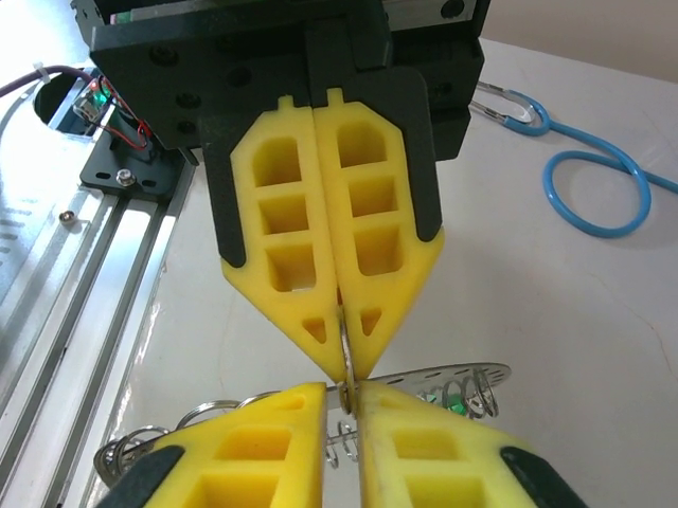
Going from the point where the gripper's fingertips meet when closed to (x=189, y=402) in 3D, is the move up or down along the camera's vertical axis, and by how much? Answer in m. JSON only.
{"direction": "down", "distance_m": 0.060}

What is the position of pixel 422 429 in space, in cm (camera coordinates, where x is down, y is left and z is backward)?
(3.0, -1.5, -7.1)

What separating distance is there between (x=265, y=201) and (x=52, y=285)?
26.1 centimetres

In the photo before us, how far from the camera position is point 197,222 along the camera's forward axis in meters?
0.33

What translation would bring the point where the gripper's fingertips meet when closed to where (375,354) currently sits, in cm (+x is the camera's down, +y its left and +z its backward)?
(-1.1, -0.7, 0.1)

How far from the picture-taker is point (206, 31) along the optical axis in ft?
0.32

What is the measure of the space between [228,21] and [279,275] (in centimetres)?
6.1

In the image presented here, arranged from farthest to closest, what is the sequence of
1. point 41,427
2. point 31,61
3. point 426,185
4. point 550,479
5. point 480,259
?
1. point 31,61
2. point 480,259
3. point 41,427
4. point 426,185
5. point 550,479

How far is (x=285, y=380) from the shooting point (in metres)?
0.28

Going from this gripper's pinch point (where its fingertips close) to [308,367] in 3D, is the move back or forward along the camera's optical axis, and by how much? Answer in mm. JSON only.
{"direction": "forward", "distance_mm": 191}

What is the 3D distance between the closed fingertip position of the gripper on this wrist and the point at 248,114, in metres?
0.07

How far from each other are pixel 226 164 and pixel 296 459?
0.208 ft

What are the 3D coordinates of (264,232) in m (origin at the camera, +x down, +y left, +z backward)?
(-0.005, 0.016, -0.094)

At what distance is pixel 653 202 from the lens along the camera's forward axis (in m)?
0.45

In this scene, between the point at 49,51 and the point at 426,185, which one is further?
the point at 49,51

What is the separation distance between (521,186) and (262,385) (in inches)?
12.52

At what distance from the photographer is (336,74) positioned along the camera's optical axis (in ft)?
0.31

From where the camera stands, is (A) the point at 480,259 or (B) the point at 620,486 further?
(A) the point at 480,259

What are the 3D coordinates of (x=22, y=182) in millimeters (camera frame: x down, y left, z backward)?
(-55, 242, -317)

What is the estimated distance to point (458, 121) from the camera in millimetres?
139

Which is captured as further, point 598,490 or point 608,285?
point 608,285

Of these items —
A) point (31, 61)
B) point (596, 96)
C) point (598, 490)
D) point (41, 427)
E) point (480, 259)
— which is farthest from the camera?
point (596, 96)

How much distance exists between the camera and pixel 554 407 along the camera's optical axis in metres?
0.30

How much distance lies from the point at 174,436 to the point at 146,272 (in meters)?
0.26

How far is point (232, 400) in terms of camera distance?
264mm

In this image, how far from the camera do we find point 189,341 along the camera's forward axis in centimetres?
27.9

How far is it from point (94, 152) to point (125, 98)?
26.8cm
